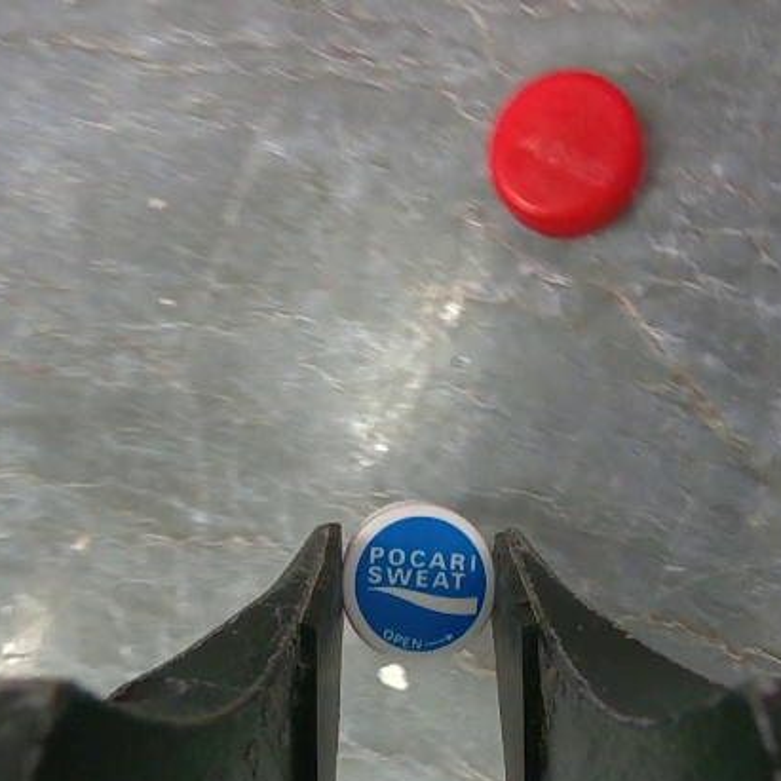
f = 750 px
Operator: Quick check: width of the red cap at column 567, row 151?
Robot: 3.1 cm
